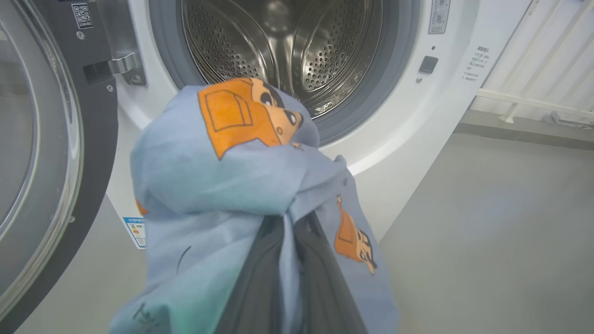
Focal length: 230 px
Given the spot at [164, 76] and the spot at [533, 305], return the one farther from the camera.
The spot at [533, 305] is farther.

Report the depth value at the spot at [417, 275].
I'd say 51.2 centimeters.

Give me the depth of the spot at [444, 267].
About 53.6 centimeters from the camera.

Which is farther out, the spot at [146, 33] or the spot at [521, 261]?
The spot at [521, 261] is further away.

